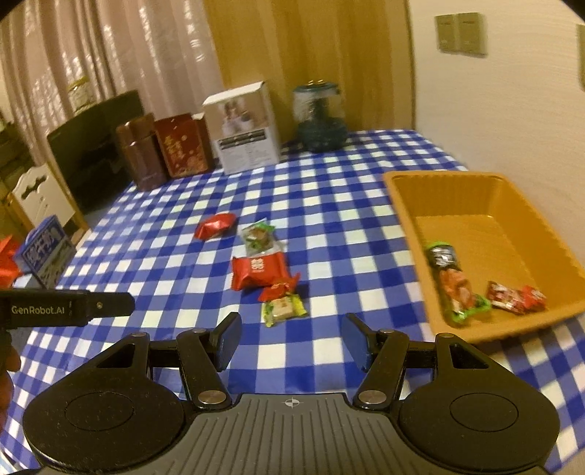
How far is the long green-edged snack pack at (453, 285) from me, looking through this camera? Answer: Approximately 243 millimeters.
Of the small red wrapped candy at (517, 297) and the point at (484, 376), which lies nearer to the camera? Answer: The point at (484, 376).
Please tell me the depth of the point at (129, 132) as seen from the camera. Answer: Approximately 545 millimeters.
Taking depth into account, what's the distance between the point at (414, 128) and the long green-edged snack pack at (453, 285)? Answer: Approximately 619 millimeters.
Compute the depth of the point at (414, 128) in camera coordinates. Answer: Approximately 679 millimeters.
Figure out whether the point at (317, 44) or the point at (357, 132) is nearer the camera. Answer: The point at (317, 44).
Please estimate how far the small red wrapped candy at (517, 297) lies from the point at (129, 132). Answer: Approximately 802 millimeters.
What's the distance from my viewpoint to the point at (102, 103)? Answer: Approximately 635 millimeters.
